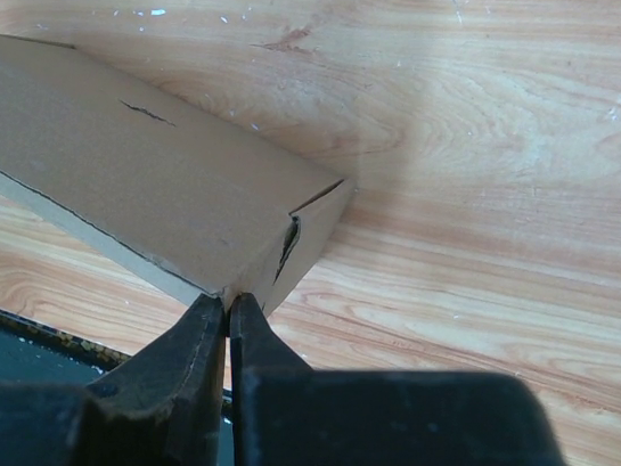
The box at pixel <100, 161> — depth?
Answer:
15.5 cm
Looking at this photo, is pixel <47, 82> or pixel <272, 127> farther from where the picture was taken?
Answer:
Pixel <272, 127>
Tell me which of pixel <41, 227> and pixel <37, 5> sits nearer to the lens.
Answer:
Pixel <37, 5>
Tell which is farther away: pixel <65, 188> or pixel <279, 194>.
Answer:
Pixel <279, 194>
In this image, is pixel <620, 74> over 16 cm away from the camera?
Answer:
Yes
